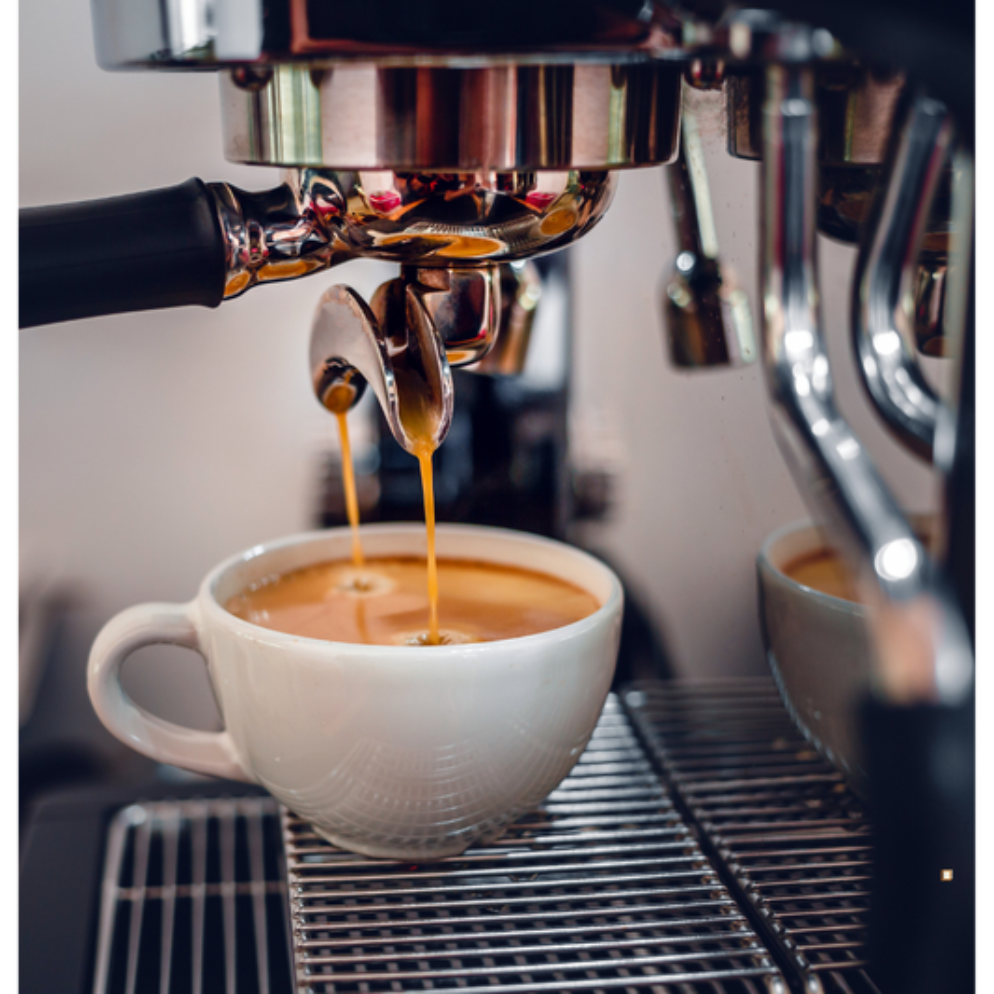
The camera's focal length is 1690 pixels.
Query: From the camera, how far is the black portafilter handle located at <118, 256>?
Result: 33 cm
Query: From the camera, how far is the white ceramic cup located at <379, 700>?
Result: 36 cm
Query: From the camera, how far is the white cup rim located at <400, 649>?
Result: 36 cm
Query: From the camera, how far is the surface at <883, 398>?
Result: 32 cm
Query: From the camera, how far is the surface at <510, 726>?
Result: 37 cm
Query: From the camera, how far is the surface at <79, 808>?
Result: 43 cm
